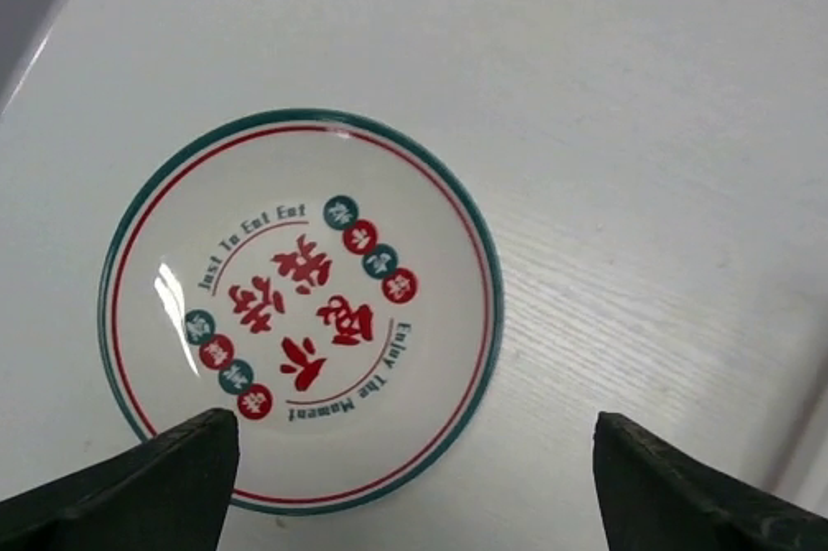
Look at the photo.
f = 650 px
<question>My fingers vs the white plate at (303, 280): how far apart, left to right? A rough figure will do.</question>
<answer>For the white plate at (303, 280): 7 cm to the left.</answer>
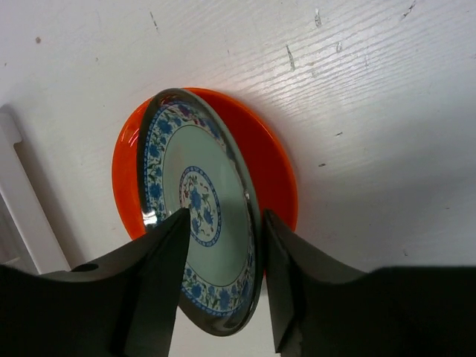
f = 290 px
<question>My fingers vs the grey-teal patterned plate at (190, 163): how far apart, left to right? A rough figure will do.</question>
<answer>For the grey-teal patterned plate at (190, 163): 2 cm to the left.</answer>
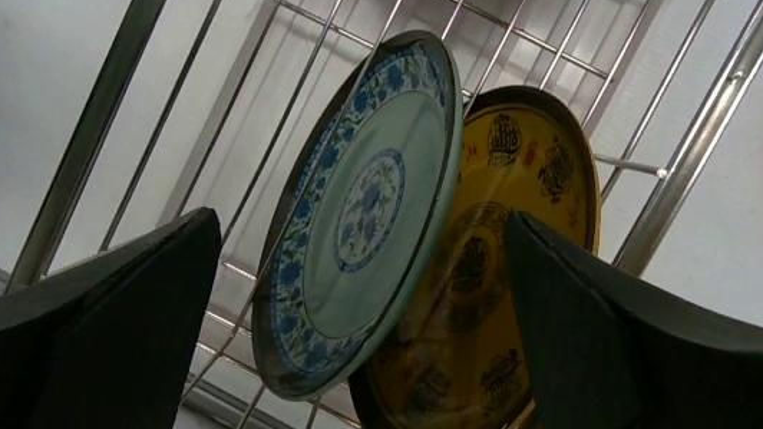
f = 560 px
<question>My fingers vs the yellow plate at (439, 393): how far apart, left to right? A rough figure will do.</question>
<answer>For the yellow plate at (439, 393): 3 cm to the right.</answer>
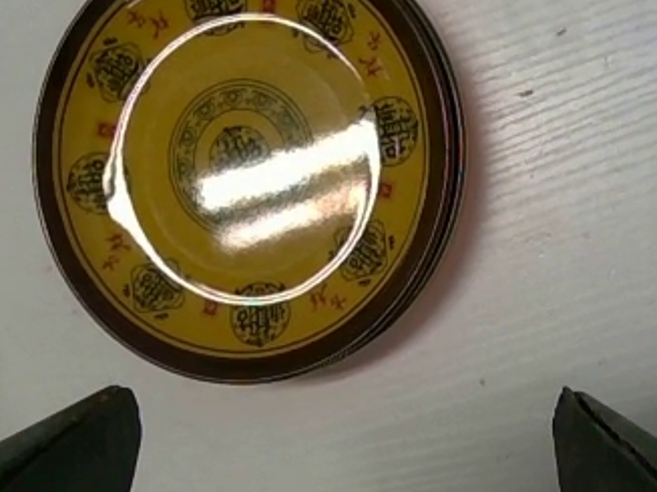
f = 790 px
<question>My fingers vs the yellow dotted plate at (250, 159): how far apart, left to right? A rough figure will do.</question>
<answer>For the yellow dotted plate at (250, 159): 4 cm to the left.</answer>
